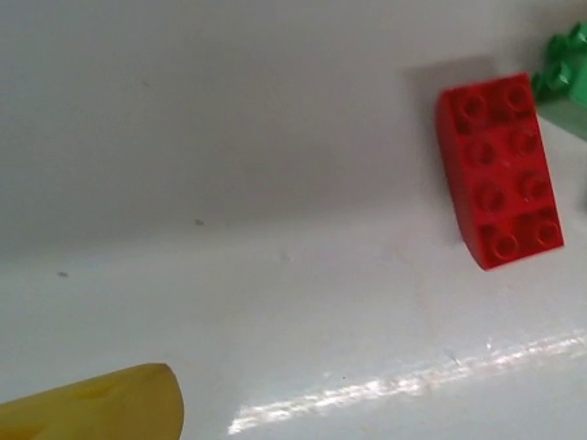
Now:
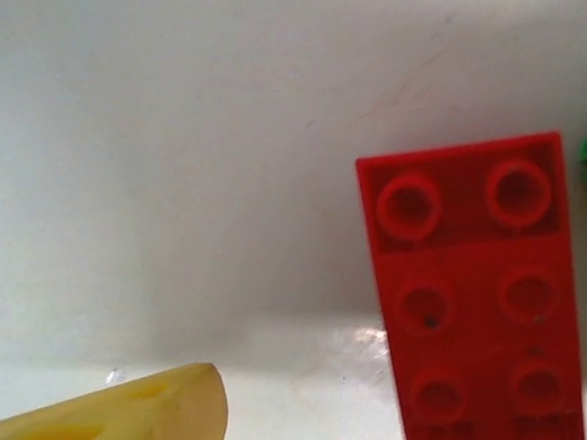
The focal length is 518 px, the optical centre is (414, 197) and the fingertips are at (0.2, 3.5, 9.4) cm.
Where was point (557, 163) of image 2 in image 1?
[528, 85]
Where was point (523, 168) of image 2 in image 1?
[518, 85]
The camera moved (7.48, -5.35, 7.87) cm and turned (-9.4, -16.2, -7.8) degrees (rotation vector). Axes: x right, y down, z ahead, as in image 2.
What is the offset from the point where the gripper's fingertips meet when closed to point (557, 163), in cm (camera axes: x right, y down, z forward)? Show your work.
Same point in image 1: (528, 85)
Lens distortion: small
Without the rotation = (528, 85) rotated by (9.4, 16.2, 7.8) degrees = (732, 3)
Shift in x = 732 - 557 = 175 px
Pixels from centre = 732 - 414 = 318 px
Depth = (focal length * move right - pixels from centre * move ahead) / shift = (518 * 7.48 - 318 * 7.87) / 175 = (3874.64 - 2502.66) / 175 = 1371.98 / 175 = 7.8 cm
Right of the camera = (x - centre x) * depth / focal length = (557 - 414) * 7.8 / 518 = 2.2 cm
Down from the camera = (y - centre y) * depth / focal length = (163 - 197) * 7.8 / 518 = -0.5 cm
From the fingertips = (right, down, depth) - fingertips = (2.2, -0.5, 7.8) - (0.2, 3.5, 9.4) = (2.0, -4.0, -1.6) cm
Would closing now pinch that exact spot? no
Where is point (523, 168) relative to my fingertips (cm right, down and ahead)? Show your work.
Same point in image 1: (518, 85)
Lens distortion: small
Without the rotation = (518, 85) rotated by (9.4, 16.2, 7.8) degrees = (719, 2)
Shift in x = 719 - 523 = 196 px
Pixels from centre = 719 - 414 = 305 px
Depth = (focal length * move right - pixels from centre * move ahead) / shift = (518 * 7.48 - 305 * 7.87) / 196 = (3874.64 - 2400.35) / 196 = 1474.29 / 196 = 7.5 cm
Right of the camera = (x - centre x) * depth / focal length = (523 - 414) * 7.5 / 518 = 1.6 cm
Down from the camera = (y - centre y) * depth / focal length = (168 - 197) * 7.5 / 518 = -0.4 cm
From the fingertips = (right, down, depth) - fingertips = (1.6, -0.4, 7.5) - (0.2, 3.5, 9.4) = (1.4, -3.9, -1.9) cm
Would closing now pinch that exact spot? no
